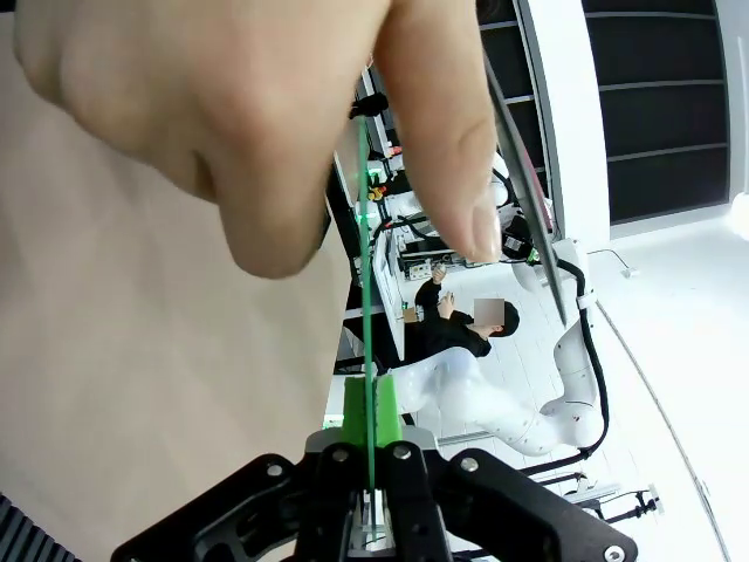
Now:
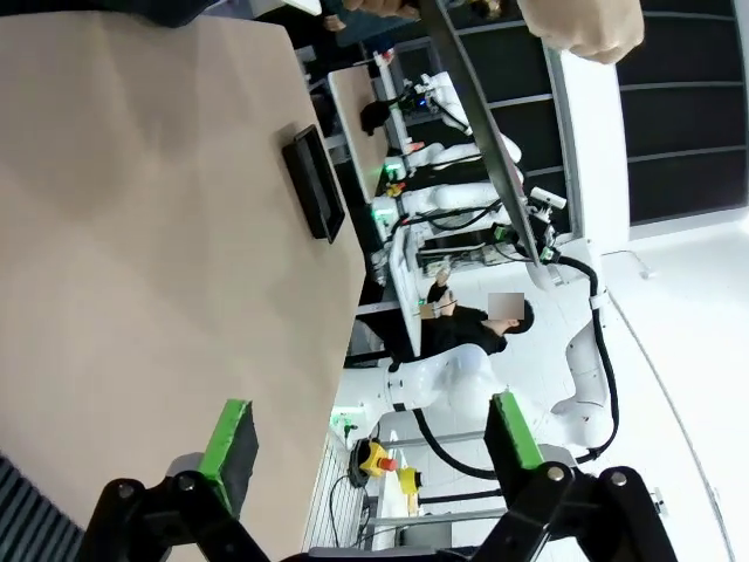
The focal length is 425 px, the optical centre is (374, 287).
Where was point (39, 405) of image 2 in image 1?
[27, 429]
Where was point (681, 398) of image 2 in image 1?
[667, 395]
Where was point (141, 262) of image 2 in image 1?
[127, 274]
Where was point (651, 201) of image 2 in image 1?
[631, 200]
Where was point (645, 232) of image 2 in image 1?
[626, 231]
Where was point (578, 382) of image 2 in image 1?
[567, 382]
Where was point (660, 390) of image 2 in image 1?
[646, 387]
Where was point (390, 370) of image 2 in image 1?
[378, 376]
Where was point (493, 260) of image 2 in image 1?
[474, 262]
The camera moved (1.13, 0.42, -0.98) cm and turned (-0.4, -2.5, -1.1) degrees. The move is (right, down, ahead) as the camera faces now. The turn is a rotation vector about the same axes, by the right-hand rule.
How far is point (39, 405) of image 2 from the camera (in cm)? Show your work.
Same point in image 1: (27, 429)
Lens distortion: too large to triangulate
Depth by eye ≈ 18.5 cm
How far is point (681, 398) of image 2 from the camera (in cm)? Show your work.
Same point in image 1: (667, 395)
Lens distortion: too large to triangulate
Depth by eye ≈ 268.8 cm
